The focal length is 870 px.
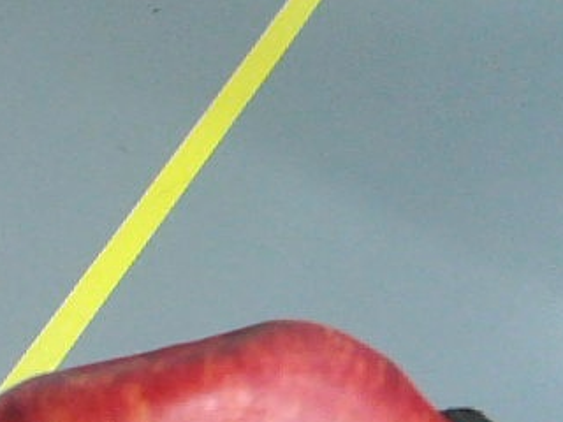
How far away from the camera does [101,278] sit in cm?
132.5

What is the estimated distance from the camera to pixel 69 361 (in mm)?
1185

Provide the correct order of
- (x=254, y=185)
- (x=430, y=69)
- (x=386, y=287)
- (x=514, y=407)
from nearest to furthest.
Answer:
1. (x=514, y=407)
2. (x=386, y=287)
3. (x=254, y=185)
4. (x=430, y=69)

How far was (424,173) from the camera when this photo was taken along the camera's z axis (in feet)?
4.551

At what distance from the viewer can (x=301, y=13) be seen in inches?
63.49

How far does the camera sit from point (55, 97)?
153.7cm

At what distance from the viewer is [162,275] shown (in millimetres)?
1315

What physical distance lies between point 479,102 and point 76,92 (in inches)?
27.26

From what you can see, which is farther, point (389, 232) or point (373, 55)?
point (373, 55)

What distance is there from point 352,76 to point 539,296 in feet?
1.638

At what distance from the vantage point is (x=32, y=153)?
1468 mm

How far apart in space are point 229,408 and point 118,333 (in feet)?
3.973

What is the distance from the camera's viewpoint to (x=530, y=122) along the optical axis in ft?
4.683

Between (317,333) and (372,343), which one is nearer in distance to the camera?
(317,333)

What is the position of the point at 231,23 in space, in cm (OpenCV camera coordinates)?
(-9.3, -34.4, 160.9)

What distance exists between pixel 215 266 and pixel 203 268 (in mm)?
19

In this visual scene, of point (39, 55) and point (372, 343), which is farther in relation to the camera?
point (39, 55)

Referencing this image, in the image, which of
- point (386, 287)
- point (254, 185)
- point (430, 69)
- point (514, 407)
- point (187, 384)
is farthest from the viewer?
point (430, 69)

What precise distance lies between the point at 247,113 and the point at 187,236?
0.262 meters

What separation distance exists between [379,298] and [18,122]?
0.708 m

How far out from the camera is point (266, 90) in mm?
1514

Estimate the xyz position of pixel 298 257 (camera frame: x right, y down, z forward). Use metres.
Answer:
(0.025, 0.070, 1.315)

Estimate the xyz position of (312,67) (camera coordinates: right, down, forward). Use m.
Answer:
(0.052, -0.250, 1.534)
